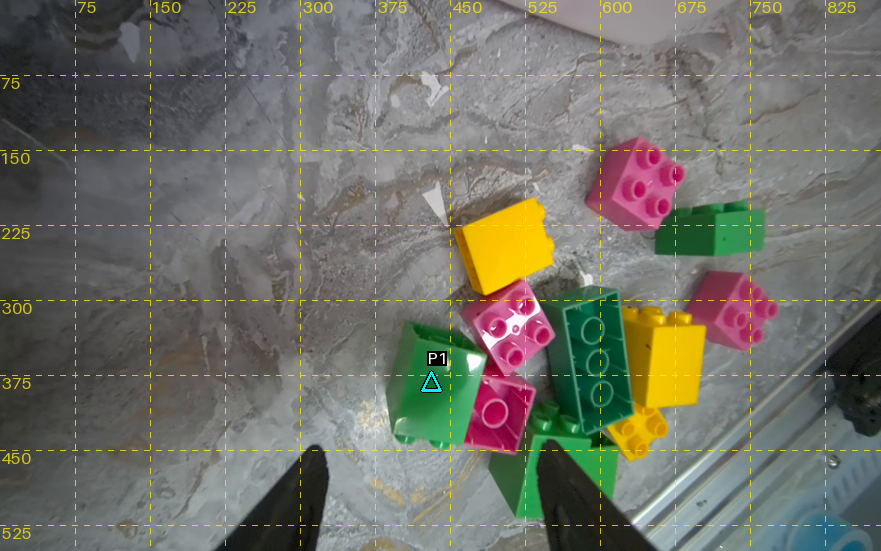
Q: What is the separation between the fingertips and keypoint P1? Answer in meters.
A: 0.035 metres.
